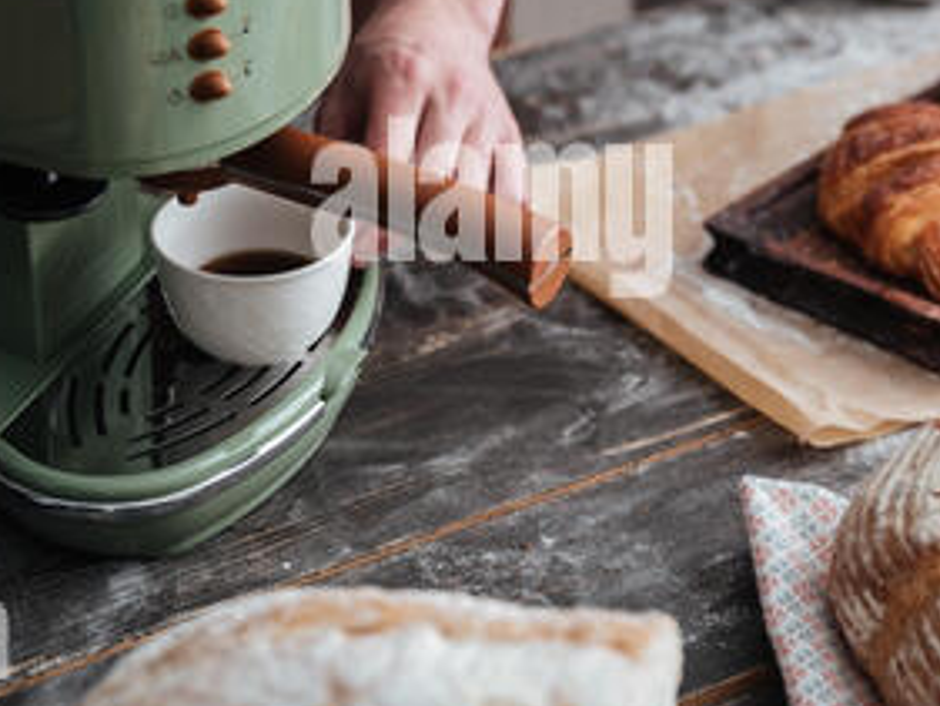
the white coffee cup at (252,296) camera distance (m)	1.061
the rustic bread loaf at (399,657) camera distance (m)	0.896
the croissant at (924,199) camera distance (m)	1.234
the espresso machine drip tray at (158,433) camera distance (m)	1.061
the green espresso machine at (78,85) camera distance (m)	0.942
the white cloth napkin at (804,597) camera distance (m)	1.040
